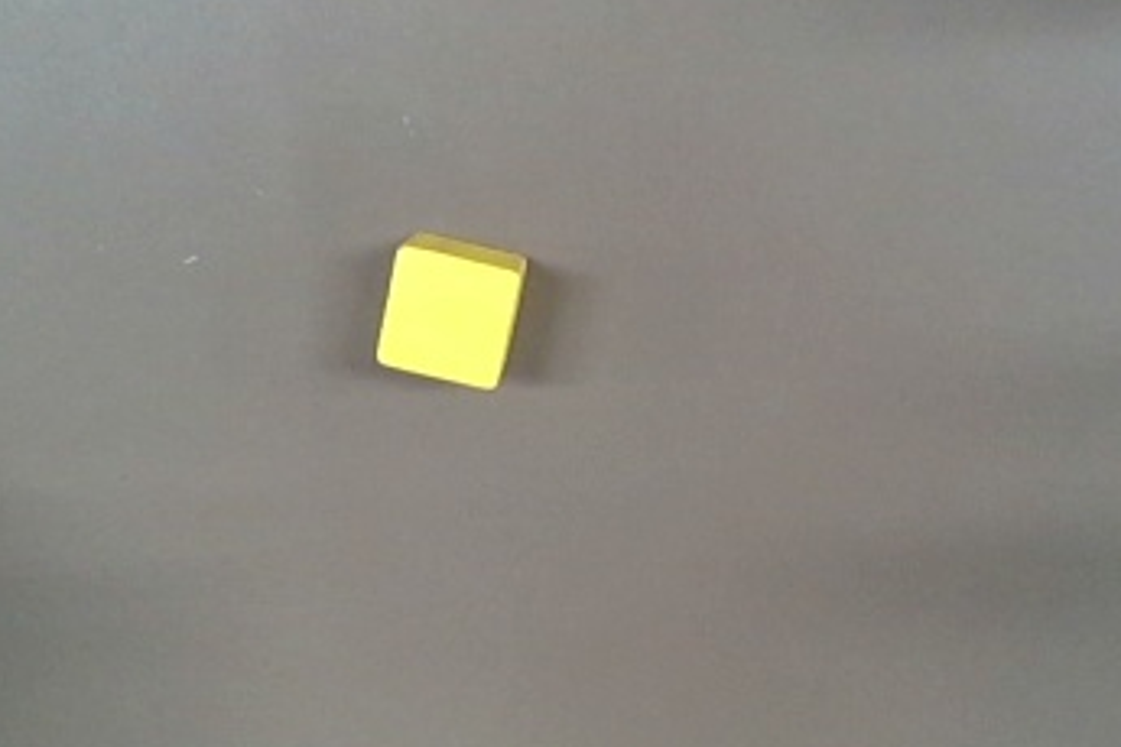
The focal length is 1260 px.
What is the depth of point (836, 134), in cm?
52.6
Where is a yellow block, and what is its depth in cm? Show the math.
Position in the image: (453, 293)
Endpoints: (434, 378), (465, 245)
Size in pixels = √((465 − 434)² + (378 − 245)²) = 137 px
Real size ≈ 5.5 cm
Distance = focal length × real size / size in pixels = 1260 × 5.5 / 137 = 50.6 cm
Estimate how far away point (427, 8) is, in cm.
51.8
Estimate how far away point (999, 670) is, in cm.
58.5
